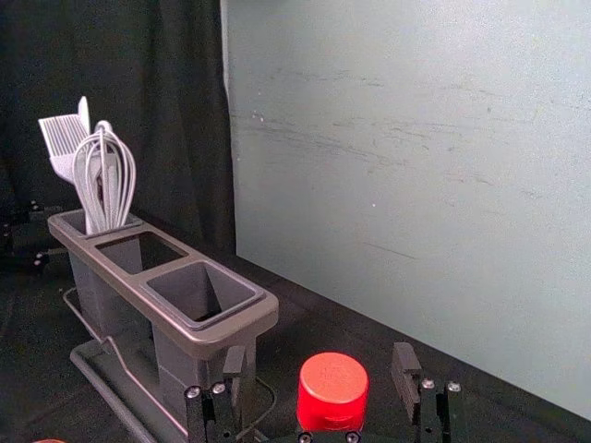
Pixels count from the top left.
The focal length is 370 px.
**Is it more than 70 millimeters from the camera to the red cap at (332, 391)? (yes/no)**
Yes.

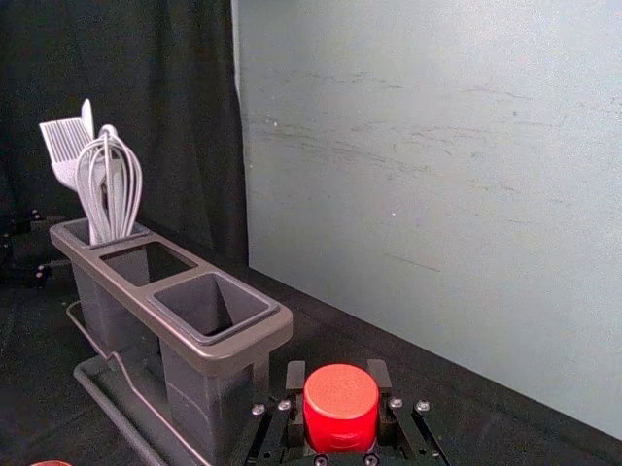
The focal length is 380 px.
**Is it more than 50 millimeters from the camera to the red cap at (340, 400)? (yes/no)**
Yes.

